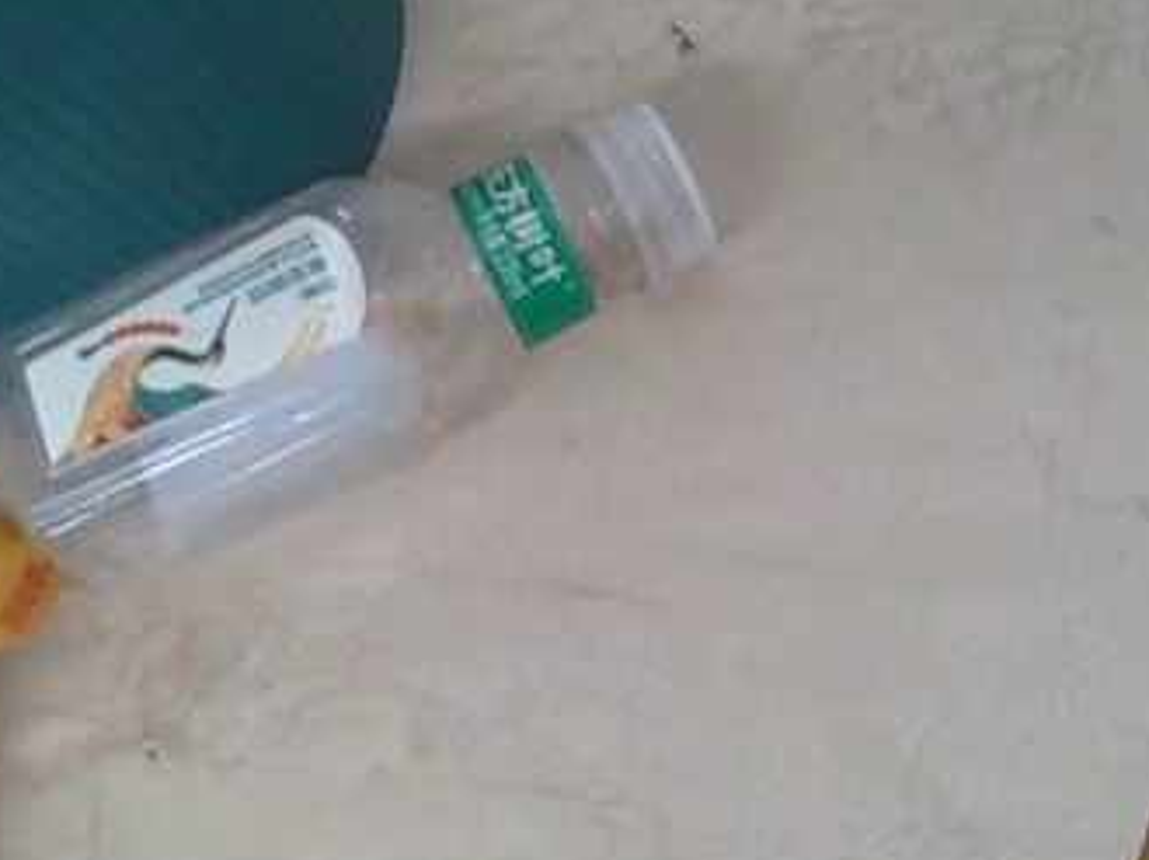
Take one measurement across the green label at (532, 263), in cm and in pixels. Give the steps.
True span ~ 3.9 cm
Edges: (488, 171), (563, 328)
Span in pixels = sqrt((563 - 488)**2 + (328 - 171)**2) = 174 px
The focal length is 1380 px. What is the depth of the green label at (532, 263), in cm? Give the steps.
Depth = focal length * true span / span in pixels = 1380 * 3.9 / 174 = 30.9 cm
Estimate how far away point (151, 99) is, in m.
0.28
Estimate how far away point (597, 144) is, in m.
0.30
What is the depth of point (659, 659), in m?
0.30
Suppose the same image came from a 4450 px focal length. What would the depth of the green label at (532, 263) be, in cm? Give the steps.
Depth = focal length * true span / span in pixels = 4450 * 3.9 / 174 = 99.7 cm
